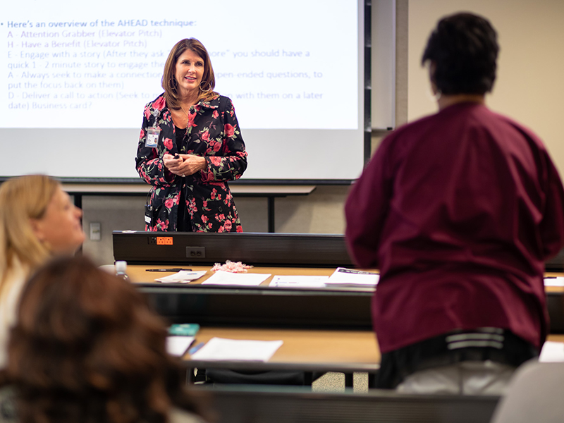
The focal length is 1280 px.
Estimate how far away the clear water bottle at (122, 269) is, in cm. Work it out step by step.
Endpoints: (122, 260), (126, 280)
Actual span ≈ 7.6 cm
Span in pixels = √((126 - 122)² + (280 - 260)²) = 20 px
Depth = focal length × actual span / span in pixels = 1280 × 7.6 / 20 = 486.4 cm
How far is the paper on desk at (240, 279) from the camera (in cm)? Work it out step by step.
Endpoints: (201, 283), (271, 274)
Actual span ≈ 26.3 cm
Span in pixels = √((271 - 201)² + (283 - 274)²) = 71 px
Depth = focal length × actual span / span in pixels = 1280 × 26.3 / 71 = 474.1 cm
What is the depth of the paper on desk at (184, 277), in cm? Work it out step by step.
Endpoints: (155, 280), (206, 271)
Actual span ≈ 19.8 cm
Span in pixels = √((206 - 155)² + (280 - 271)²) = 52 px
Depth = focal length × actual span / span in pixels = 1280 × 19.8 / 52 = 487.4 cm
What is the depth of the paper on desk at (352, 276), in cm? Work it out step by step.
Endpoints: (328, 278), (379, 279)
Actual span ≈ 19.0 cm
Span in pixels = √((379 - 328)² + (279 - 278)²) = 51 px
Depth = focal length × actual span / span in pixels = 1280 × 19.0 / 51 = 476.9 cm
